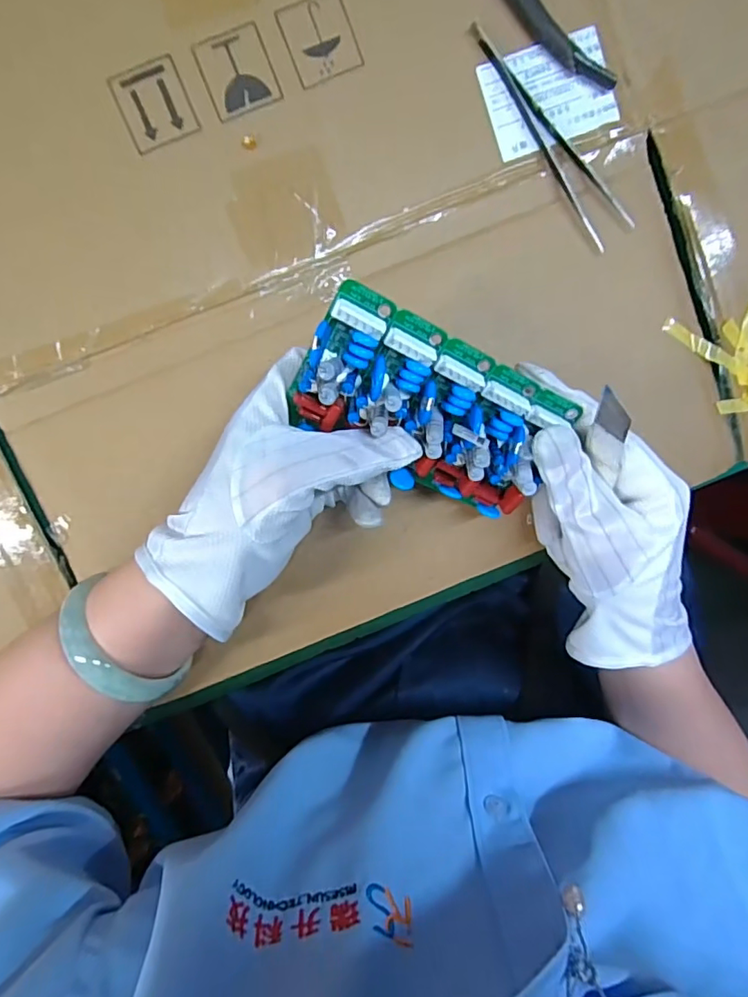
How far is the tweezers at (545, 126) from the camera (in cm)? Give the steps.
Opposite edges: (473, 23), (632, 227)
Actual span across the line of sight ≈ 14.1 cm
Apparent span = √((632 − 473)² + (227 − 23)²) = 259 px
Focal length ≈ 540 px
Depth = focal length × actual span / apparent span = 540 × 14.1 / 259 = 29.4 cm
